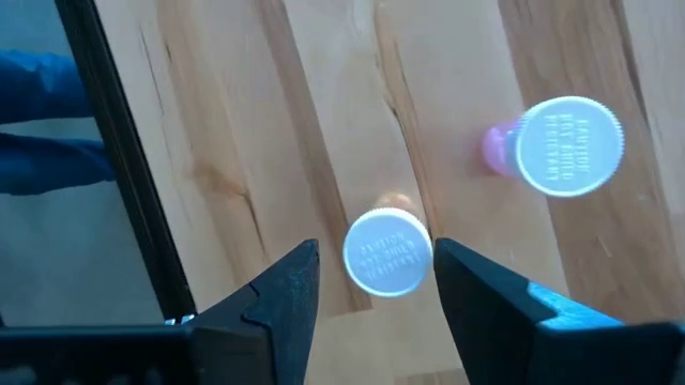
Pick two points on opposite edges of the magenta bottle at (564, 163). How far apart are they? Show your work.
True size ≈ 2.7 cm
Edge pixels: (533, 106), (582, 195)
Size in pixels = √((582 − 533)² + (195 − 106)²) = 102 px
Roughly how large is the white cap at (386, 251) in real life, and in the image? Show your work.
True size ≈ 2.7 cm
Edge pixels: (342, 255), (432, 248)
Size in pixels = √((432 − 342)² + (255 − 248)²) = 90 px
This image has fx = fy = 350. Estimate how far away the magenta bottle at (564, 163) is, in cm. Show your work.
Distance = focal length × true size ÷ size in pixels = 350 × 2.7 ÷ 102 = 9.3 cm
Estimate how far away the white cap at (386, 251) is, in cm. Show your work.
Distance = focal length × true size ÷ size in pixels = 350 × 2.7 ÷ 90 = 10.5 cm
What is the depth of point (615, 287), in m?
0.15
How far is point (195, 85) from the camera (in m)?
0.17
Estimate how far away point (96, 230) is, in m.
1.15
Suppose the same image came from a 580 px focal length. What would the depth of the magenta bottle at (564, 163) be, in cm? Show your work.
Distance = focal length × true size ÷ size in pixels = 580 × 2.7 ÷ 102 = 15.4 cm
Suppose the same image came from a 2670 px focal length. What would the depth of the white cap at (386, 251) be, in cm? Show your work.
Distance = focal length × true size ÷ size in pixels = 2670 × 2.7 ÷ 90 = 80.1 cm
